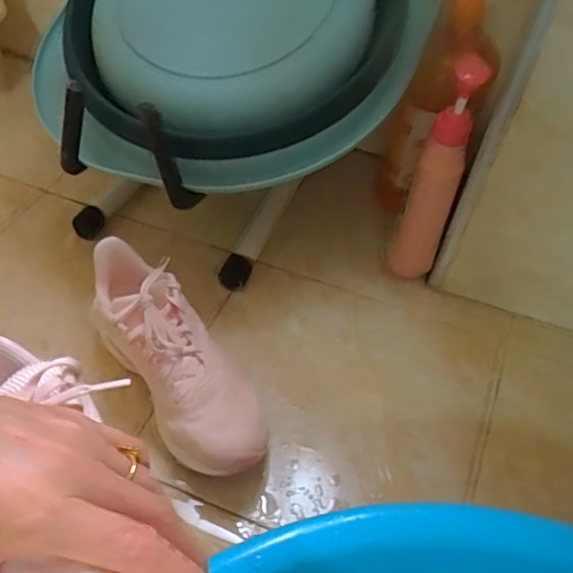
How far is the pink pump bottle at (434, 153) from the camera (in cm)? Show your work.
Opposite edges: (478, 54), (402, 278)
Real size ≈ 24.9 cm
Size in pixels = √((478 − 402)² + (278 − 54)²) = 237 px
Focal length ≈ 560 px
Distance = focal length × real size ÷ size in pixels = 560 × 24.9 ÷ 237 = 58.8 cm
